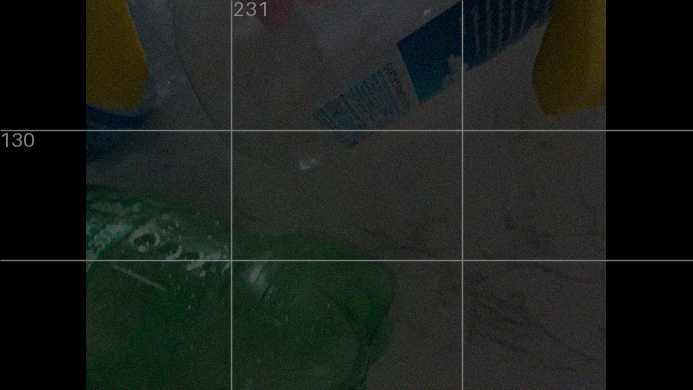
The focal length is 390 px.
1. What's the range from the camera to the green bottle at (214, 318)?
about 9 centimeters
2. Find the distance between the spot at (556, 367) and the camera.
about 11 centimeters
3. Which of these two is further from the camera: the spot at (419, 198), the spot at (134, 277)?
the spot at (419, 198)
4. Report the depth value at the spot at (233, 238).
about 10 centimeters
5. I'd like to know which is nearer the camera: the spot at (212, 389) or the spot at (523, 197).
the spot at (212, 389)
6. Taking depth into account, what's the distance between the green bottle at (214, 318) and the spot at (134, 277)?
about 2 centimeters
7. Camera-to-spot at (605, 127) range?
about 12 centimeters
